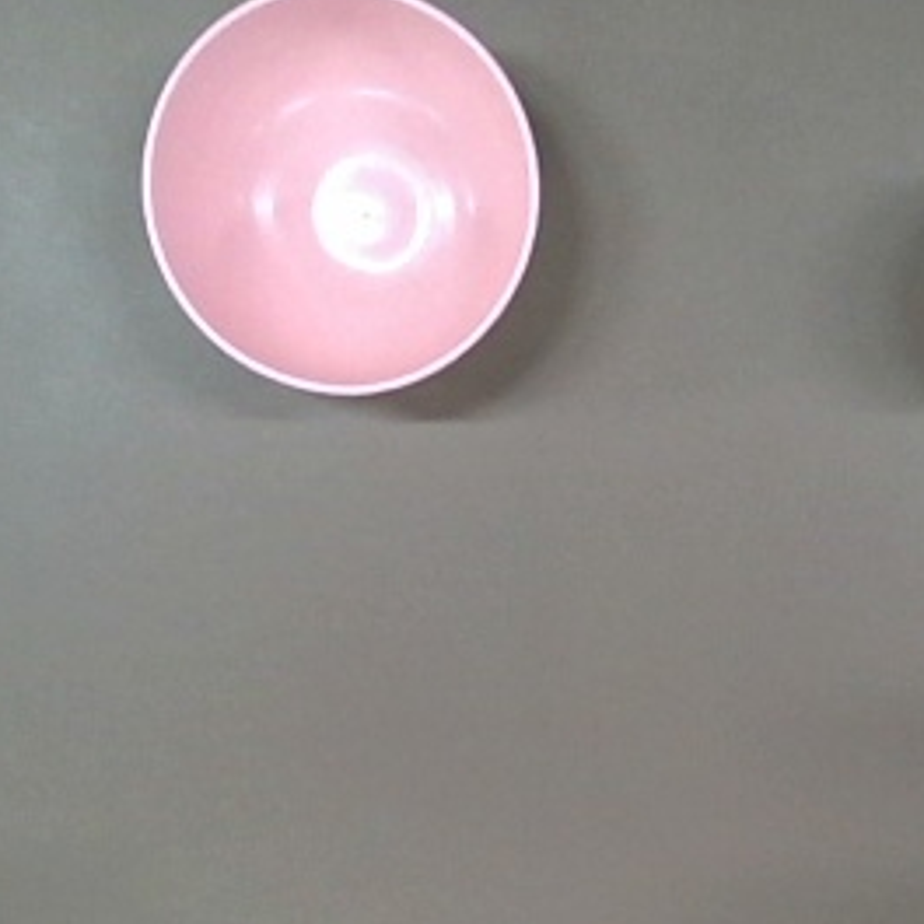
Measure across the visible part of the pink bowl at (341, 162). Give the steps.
Actual span ≈ 13.5 cm
Opposite edges: (145, 187), (537, 187)
Span in the image = 537 − 145 = 392 px
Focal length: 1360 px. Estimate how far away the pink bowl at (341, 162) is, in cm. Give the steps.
Depth = focal length × actual span / span in the image = 1360 × 13.5 / 392 = 46.8 cm
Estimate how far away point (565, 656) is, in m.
0.54
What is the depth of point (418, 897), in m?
0.56
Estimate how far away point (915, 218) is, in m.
0.51
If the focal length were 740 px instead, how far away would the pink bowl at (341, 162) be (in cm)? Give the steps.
Depth = focal length × actual span / span in the image = 740 × 13.5 / 392 = 25.5 cm
